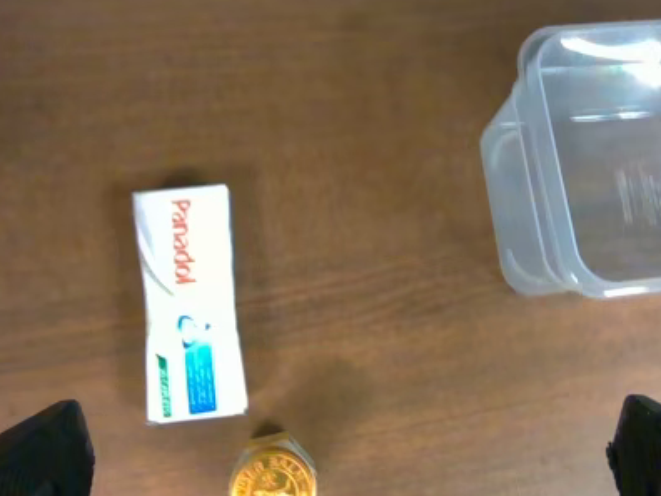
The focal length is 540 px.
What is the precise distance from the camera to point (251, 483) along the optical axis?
0.830 ft

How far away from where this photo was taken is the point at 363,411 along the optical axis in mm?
313

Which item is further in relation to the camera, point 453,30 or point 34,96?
point 453,30

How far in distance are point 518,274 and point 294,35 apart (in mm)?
210

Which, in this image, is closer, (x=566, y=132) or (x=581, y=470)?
(x=581, y=470)

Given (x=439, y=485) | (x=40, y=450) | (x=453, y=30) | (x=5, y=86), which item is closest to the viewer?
(x=40, y=450)

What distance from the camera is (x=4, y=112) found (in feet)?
1.090

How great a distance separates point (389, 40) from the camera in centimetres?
36.0

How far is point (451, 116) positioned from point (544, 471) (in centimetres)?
22.6

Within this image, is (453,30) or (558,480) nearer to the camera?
(558,480)

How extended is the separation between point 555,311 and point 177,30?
0.980 feet

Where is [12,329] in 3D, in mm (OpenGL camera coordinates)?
(-176, -45, -309)

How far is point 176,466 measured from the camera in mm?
301

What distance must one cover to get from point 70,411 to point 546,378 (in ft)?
0.963

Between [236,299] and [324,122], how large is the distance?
12.4 cm

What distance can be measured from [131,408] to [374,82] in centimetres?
24.5

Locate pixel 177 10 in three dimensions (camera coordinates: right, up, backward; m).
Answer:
(-0.099, 0.154, -0.353)

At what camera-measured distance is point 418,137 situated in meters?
0.348

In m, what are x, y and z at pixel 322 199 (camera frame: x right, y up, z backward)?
(-0.004, 0.030, -0.335)

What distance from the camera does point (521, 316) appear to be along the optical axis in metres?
0.330

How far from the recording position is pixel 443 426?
12.36 inches

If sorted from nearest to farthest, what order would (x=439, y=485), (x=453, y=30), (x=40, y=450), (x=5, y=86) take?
(x=40, y=450) → (x=439, y=485) → (x=5, y=86) → (x=453, y=30)

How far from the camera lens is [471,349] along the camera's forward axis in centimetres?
32.4
